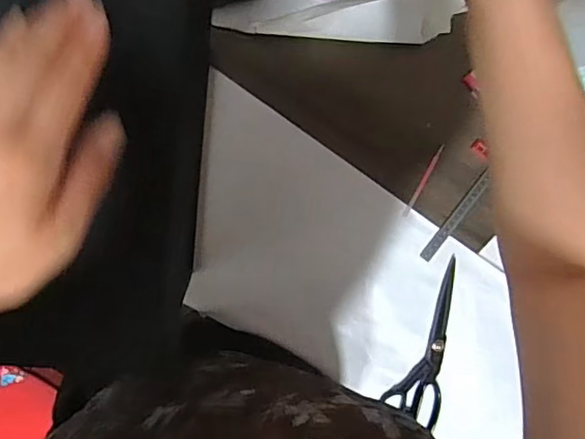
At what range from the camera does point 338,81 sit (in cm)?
72.9

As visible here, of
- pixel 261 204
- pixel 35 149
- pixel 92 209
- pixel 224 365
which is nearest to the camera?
pixel 35 149

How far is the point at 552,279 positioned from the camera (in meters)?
0.34

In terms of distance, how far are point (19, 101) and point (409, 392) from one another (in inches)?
24.52

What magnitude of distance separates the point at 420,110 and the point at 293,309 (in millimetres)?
312

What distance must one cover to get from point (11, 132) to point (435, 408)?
0.65m

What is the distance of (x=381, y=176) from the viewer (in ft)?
2.36

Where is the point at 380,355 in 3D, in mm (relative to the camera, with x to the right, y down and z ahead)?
(117, 180, 713)

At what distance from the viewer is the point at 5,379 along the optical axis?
92.7cm

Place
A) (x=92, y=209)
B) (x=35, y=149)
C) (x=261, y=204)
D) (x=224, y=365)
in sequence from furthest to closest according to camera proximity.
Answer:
(x=261, y=204) > (x=224, y=365) > (x=92, y=209) > (x=35, y=149)

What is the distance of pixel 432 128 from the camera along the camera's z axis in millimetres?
701

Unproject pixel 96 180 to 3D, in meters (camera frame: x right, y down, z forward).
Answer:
(-0.103, -0.020, 0.276)

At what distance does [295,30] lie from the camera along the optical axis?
653 millimetres

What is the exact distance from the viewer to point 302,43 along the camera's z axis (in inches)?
28.10

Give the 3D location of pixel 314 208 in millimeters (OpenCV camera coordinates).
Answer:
(28, -15, 695)

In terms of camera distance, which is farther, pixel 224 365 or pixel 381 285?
pixel 381 285

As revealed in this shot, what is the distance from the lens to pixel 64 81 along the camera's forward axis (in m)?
0.26

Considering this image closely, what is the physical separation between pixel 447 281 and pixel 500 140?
0.41 metres

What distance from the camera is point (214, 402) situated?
32.4 cm

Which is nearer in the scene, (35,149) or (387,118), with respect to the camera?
(35,149)

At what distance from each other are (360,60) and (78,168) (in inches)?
20.79

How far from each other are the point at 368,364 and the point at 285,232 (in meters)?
0.21

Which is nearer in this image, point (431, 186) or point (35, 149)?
point (35, 149)
